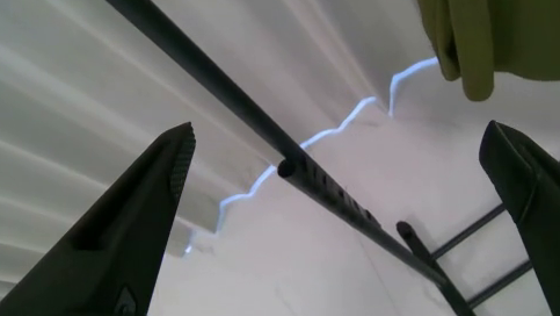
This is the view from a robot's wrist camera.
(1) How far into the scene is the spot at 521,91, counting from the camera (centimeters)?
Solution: 106.1 centimeters
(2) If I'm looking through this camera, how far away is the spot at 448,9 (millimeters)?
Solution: 515 millimeters
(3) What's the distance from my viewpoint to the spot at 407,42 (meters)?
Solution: 1.201 meters
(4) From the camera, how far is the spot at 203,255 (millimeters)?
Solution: 1469 millimeters
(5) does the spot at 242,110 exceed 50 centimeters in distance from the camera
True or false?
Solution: false
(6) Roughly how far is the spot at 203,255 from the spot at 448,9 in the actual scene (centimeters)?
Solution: 123.7 centimeters
